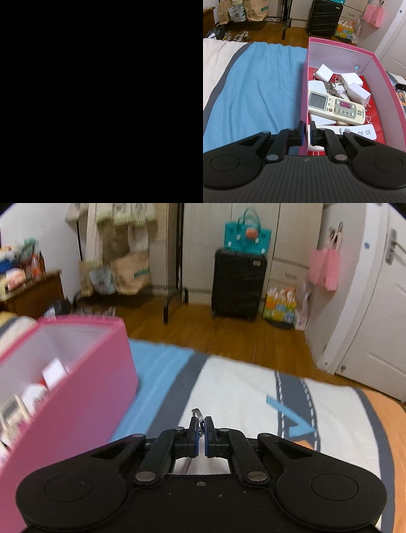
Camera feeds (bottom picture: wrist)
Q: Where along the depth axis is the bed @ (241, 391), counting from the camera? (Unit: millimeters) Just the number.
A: 285
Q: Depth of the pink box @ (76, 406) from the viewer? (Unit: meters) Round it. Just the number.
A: 0.14
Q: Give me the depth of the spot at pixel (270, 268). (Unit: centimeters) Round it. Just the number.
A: 122
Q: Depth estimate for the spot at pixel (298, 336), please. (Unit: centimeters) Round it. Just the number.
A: 130
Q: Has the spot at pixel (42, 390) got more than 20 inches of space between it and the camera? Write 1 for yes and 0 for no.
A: 0
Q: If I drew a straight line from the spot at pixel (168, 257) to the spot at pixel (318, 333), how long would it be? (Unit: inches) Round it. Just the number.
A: 52
